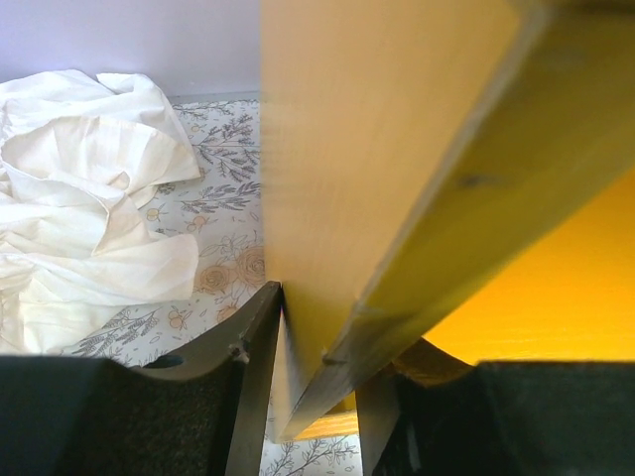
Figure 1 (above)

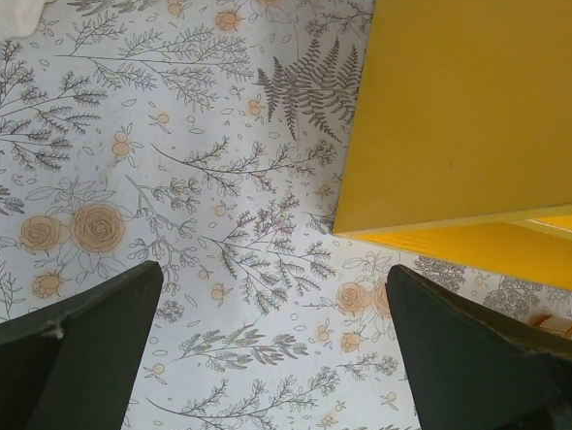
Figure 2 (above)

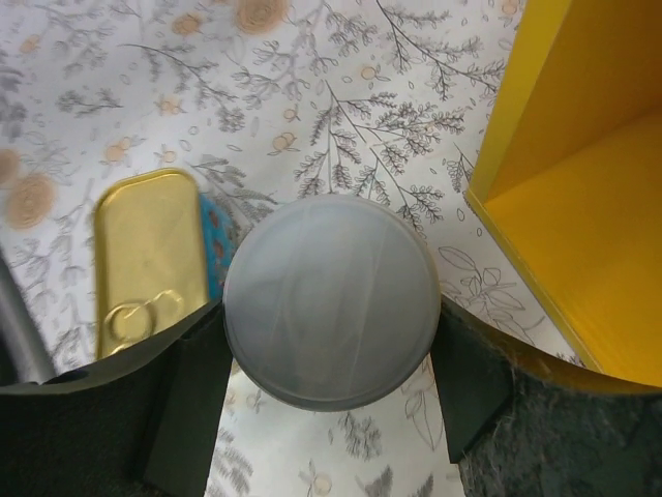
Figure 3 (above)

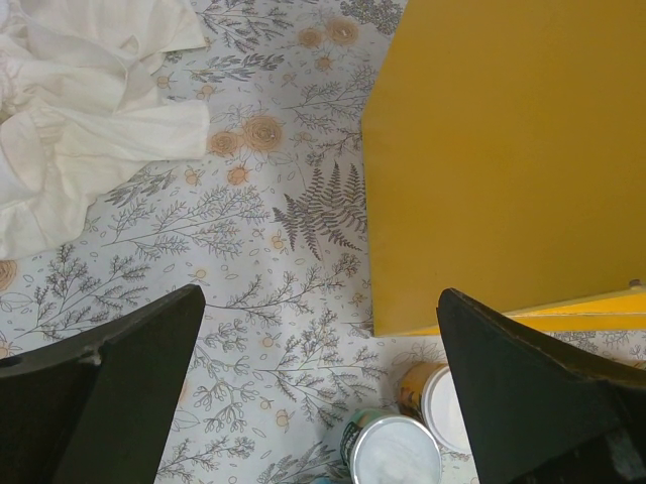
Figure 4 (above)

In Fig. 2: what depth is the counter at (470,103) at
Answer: 19.3 centimetres
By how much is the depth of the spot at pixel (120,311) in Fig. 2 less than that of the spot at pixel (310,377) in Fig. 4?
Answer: 24.4 centimetres
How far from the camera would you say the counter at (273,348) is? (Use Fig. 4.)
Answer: 35.9 centimetres
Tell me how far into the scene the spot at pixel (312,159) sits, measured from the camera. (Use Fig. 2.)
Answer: 34.2 centimetres
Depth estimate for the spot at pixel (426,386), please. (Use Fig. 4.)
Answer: 30.3 centimetres
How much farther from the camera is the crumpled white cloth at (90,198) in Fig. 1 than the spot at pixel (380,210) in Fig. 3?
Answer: 17.3 centimetres
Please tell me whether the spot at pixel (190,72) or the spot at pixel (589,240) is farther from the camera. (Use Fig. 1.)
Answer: the spot at pixel (190,72)
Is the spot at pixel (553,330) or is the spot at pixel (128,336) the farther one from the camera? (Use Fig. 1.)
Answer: the spot at pixel (128,336)
